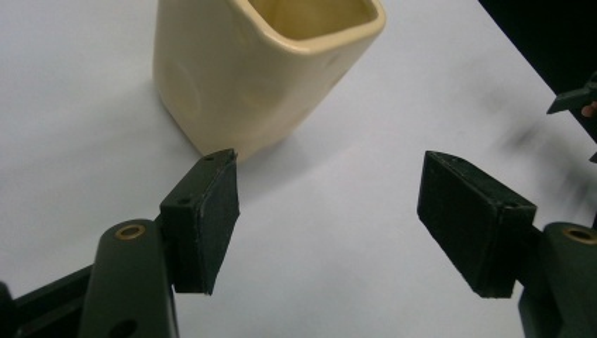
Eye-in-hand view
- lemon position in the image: Not in frame.
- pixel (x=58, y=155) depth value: 16.1 centimeters.
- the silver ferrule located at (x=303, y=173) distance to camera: Not in frame.
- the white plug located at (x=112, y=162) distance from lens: White plug not found.
